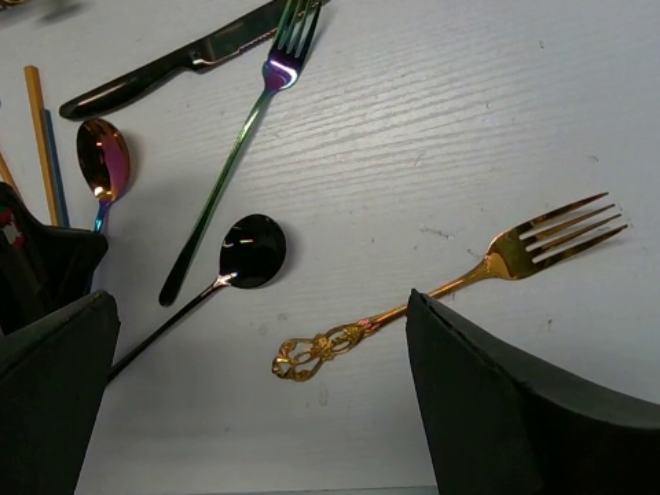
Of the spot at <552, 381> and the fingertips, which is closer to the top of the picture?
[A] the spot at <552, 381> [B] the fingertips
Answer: [B] the fingertips
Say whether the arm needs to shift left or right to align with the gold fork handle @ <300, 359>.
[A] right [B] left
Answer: [A] right
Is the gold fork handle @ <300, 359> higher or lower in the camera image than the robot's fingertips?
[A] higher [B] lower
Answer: [B] lower
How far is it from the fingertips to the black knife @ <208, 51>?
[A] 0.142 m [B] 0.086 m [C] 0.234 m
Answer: [C] 0.234 m
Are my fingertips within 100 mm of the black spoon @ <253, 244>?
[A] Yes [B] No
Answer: [B] No
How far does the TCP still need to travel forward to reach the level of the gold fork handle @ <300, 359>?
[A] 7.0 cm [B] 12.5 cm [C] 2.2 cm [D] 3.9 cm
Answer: [A] 7.0 cm
